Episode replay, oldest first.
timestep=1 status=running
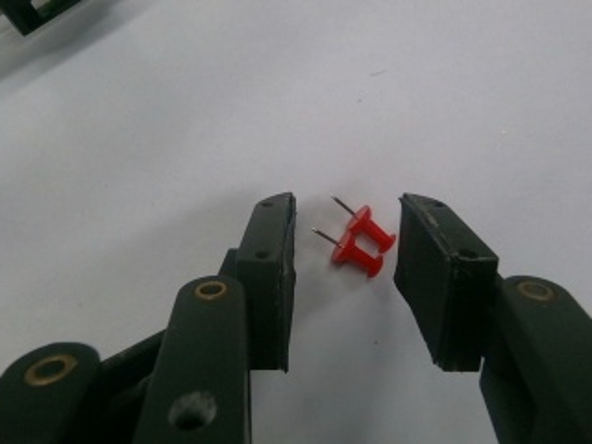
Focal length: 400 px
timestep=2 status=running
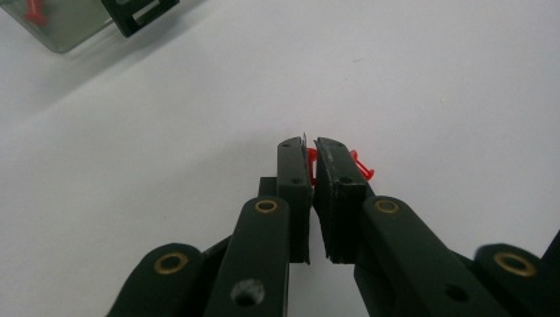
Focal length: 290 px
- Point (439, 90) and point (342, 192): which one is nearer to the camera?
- I'd say point (342, 192).
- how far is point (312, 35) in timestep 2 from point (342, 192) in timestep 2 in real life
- That's roughly 3.5 in.
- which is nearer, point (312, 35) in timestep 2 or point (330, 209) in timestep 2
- Point (330, 209) in timestep 2 is closest.
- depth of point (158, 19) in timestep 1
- Depth: 4.8 in.
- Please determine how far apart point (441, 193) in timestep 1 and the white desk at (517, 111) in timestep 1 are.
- Straight line: 1.7 in.
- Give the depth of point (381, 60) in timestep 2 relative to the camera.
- 5.5 in.
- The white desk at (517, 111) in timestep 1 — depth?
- Around 5.4 in.
